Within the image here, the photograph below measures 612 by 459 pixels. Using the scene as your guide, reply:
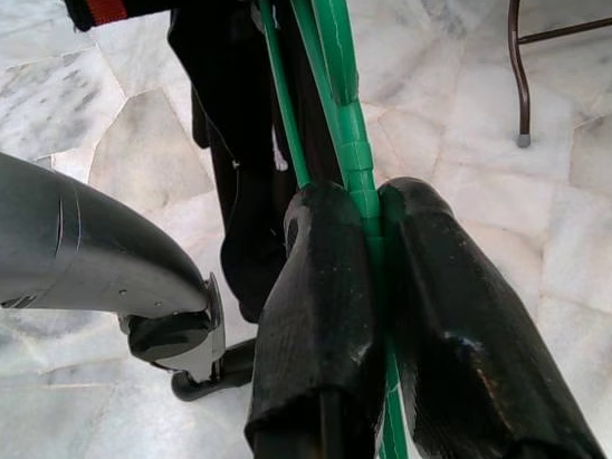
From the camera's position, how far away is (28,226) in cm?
27.1

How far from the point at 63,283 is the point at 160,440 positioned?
1.813ft

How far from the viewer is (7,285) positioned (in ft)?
0.90

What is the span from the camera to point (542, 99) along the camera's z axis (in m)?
1.09

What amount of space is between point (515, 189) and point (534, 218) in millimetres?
77

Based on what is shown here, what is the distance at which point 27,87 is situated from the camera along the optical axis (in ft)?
3.76

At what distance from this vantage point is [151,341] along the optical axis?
1.446ft

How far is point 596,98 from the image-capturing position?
108.9 cm

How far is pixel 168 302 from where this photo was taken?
0.41 metres

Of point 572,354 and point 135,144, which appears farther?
point 135,144

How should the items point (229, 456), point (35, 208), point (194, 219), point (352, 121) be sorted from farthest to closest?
point (194, 219) → point (229, 456) → point (35, 208) → point (352, 121)

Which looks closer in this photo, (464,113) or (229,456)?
(229,456)

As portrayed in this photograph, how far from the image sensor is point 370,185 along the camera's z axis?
86 mm

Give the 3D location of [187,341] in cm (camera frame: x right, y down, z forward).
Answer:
(-12.1, 11.4, 46.7)

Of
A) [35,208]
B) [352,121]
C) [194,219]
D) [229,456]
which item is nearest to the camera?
[352,121]

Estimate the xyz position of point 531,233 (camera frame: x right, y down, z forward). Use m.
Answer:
(0.468, 0.009, 0.920)

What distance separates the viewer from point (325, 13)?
75mm

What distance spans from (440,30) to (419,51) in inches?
4.20

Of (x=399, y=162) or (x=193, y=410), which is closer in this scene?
(x=193, y=410)

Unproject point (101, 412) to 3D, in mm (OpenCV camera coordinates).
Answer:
(-349, 313, 781)

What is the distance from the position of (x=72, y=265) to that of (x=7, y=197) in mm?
61

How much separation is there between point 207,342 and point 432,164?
0.70 m

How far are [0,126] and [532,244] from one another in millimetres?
1227
